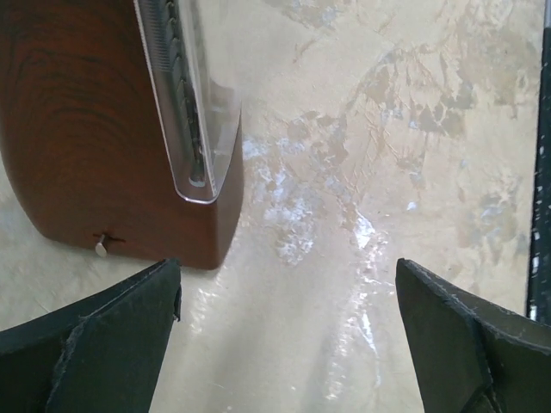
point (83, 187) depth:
18cm.
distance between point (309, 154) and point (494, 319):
21cm.
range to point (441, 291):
10cm.
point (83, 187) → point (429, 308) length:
16cm.
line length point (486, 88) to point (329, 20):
16cm.
